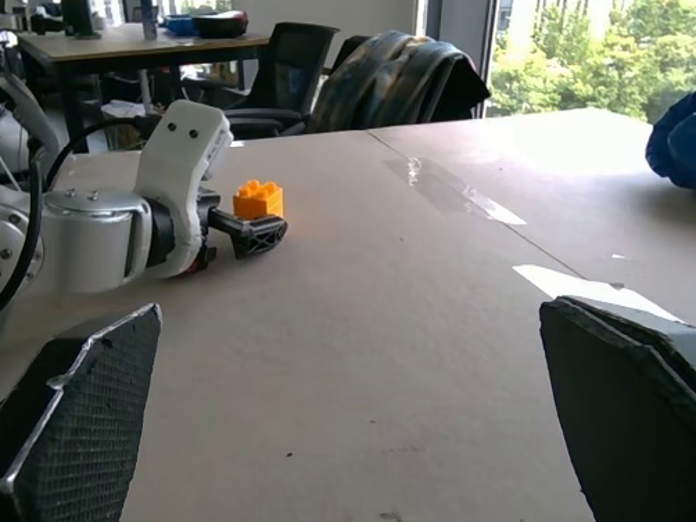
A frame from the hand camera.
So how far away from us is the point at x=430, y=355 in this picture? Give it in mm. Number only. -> 320
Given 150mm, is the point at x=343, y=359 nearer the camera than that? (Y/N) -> N
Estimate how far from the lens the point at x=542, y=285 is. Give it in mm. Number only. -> 394
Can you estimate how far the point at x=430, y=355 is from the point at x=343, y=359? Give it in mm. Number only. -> 50
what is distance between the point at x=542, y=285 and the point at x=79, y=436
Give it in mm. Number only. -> 369
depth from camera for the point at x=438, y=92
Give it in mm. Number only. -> 1028
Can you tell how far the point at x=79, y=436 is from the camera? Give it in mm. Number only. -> 67
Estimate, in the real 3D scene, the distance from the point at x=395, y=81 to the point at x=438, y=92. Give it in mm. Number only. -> 99
